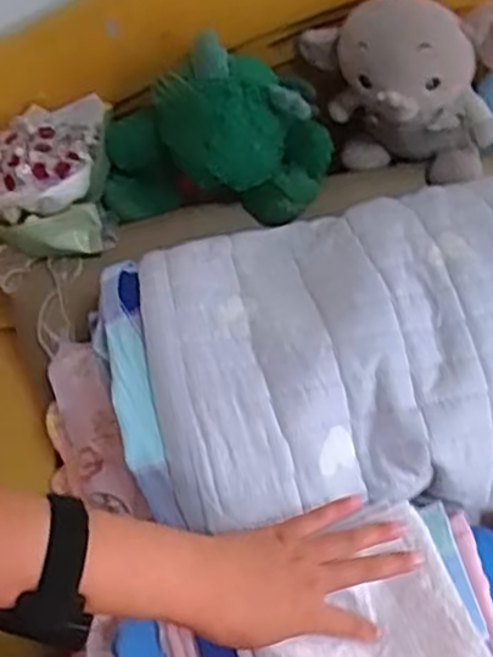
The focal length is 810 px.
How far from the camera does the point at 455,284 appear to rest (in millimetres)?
699

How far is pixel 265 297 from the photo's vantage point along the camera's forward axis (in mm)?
721

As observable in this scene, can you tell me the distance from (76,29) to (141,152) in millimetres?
132

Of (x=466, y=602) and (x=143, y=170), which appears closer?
(x=466, y=602)

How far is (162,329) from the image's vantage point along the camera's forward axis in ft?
2.312

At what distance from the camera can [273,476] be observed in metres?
0.626

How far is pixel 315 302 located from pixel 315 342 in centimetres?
5.3

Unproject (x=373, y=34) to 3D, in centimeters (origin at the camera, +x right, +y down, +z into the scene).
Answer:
(12.6, -28.5, 82.4)

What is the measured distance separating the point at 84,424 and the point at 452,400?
399 millimetres

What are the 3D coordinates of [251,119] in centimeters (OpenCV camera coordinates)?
(0.7, -20.7, 85.2)

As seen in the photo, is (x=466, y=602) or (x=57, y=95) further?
(x=57, y=95)

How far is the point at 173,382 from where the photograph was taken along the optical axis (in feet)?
2.180

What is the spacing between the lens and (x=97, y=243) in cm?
93.9

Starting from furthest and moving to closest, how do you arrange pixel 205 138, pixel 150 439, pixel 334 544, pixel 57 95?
pixel 57 95
pixel 205 138
pixel 150 439
pixel 334 544

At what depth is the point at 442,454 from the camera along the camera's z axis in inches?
25.27

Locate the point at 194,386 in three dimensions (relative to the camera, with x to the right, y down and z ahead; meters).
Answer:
(-0.041, 0.047, 0.654)

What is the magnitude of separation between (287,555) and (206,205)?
530 mm

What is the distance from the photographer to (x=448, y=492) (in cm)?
66.6

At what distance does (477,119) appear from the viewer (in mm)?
875

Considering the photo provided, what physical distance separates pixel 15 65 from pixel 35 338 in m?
0.290

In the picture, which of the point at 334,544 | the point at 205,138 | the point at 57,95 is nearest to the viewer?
the point at 334,544

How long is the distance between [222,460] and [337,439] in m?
0.095

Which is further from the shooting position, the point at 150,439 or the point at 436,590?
the point at 150,439
